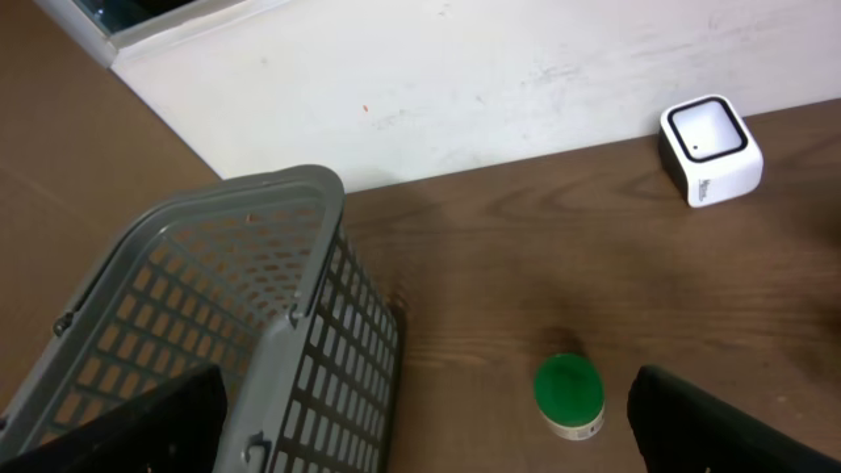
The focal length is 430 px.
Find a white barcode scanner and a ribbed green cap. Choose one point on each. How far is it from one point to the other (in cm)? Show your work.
White barcode scanner: pixel (711, 155), depth ≈ 52.8 cm
Ribbed green cap: pixel (568, 381), depth ≈ 41.4 cm
Difference across the image ≈ 32.7 cm
Depth difference = 52.8 - 41.4 = 11.4 cm
Total distance = sqrt(difference across the image^2 + depth difference^2) = sqrt(32.7^2 + 11.4^2) = 34.6 cm
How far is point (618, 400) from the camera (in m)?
0.463
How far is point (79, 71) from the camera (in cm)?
61.4
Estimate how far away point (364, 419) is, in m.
0.438
